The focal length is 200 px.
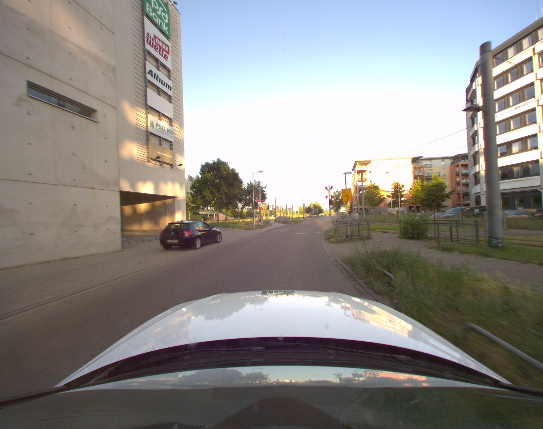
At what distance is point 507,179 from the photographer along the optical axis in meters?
27.7

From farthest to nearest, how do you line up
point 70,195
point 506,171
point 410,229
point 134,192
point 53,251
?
point 506,171 > point 134,192 > point 410,229 > point 70,195 > point 53,251

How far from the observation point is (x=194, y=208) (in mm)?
37594

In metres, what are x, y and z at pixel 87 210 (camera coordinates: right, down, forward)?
(-7.86, -0.11, 8.48)

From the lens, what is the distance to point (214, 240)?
40.1 ft

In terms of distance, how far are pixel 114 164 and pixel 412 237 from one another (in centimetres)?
1490

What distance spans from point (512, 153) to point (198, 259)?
134 ft

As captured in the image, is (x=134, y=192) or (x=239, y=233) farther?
(x=239, y=233)

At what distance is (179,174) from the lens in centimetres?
2214

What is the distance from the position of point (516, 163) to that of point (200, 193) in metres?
43.5

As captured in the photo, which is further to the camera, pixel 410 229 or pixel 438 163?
pixel 438 163

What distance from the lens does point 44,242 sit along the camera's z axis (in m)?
7.24

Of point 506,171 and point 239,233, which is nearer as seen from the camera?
point 239,233

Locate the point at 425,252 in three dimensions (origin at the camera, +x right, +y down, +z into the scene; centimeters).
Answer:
(533, 136, 718)

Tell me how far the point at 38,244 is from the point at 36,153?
3149mm

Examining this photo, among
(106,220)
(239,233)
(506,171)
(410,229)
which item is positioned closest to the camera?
(106,220)

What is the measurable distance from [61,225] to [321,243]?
1125 cm

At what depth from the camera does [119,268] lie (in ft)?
21.1

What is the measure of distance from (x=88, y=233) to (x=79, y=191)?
172cm

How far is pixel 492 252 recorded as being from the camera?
19.9 feet

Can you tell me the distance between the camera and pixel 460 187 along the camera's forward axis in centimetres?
5968

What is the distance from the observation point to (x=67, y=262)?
24.8 ft

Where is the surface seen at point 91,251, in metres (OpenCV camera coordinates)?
(-7.78, 1.59, 8.58)
